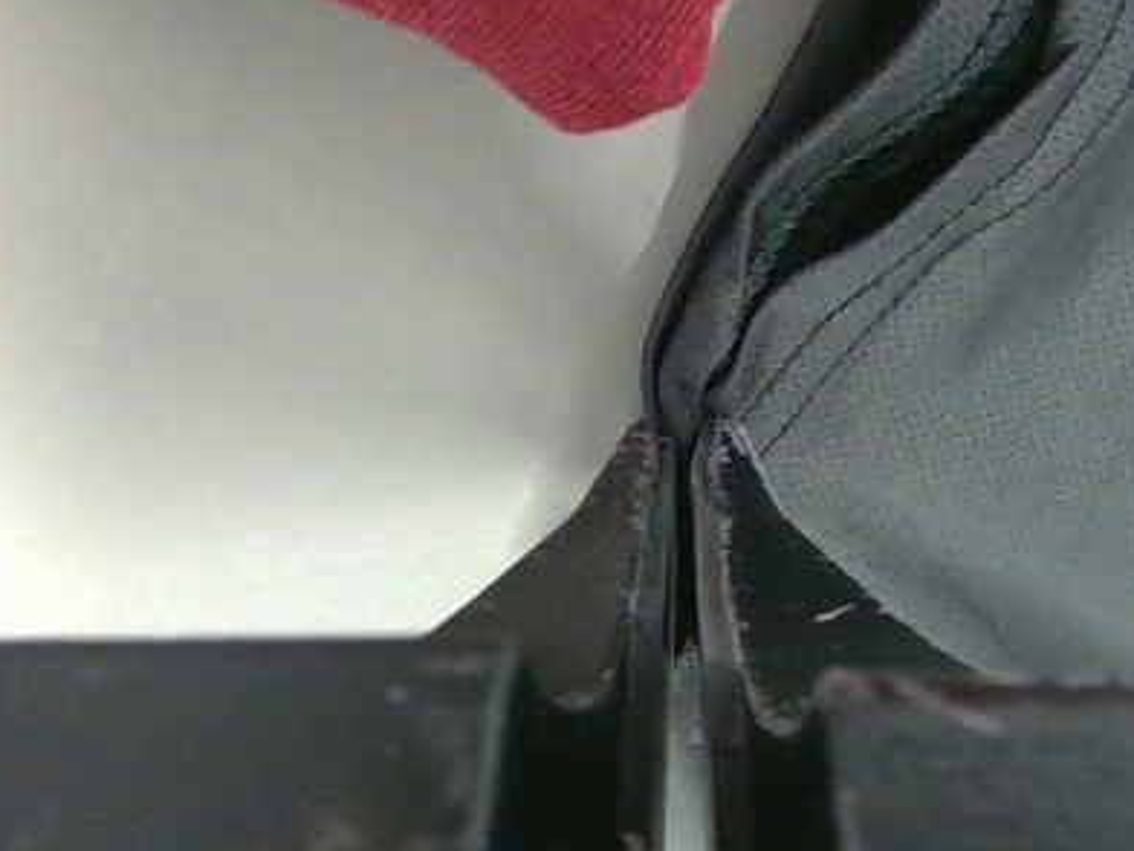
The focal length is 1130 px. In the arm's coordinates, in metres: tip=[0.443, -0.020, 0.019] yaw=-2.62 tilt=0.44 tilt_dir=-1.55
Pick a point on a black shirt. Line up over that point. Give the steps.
Black shirt: pixel (1126, 270)
Spot straight below the gripper: (684, 445)
Error right in the image ≈ 0.058 m
Error up in the image ≈ 0.021 m
Image right, in the arm's axes = (cos(yaw), sin(yaw)) = (cos(-2.62), sin(-2.62)) = (-0.867, -0.498)
Image up, in the arm's axes = (-sin(yaw), cos(yaw)) = (0.498, -0.867)
Move = error right × image right + error up × image up = 0.058 × (-0.867, -0.498) + 0.021 × (0.498, -0.867) = (-0.040, -0.047) m
Goal = tip + move = (0.443, -0.020) + (-0.040, -0.047) = (0.403, -0.067) m
Length of the move = √((-0.040)² + (-0.047)²) = 0.062 m
Already lined up (within 0.02 m)? 0.062 ≥ 0.02, so no
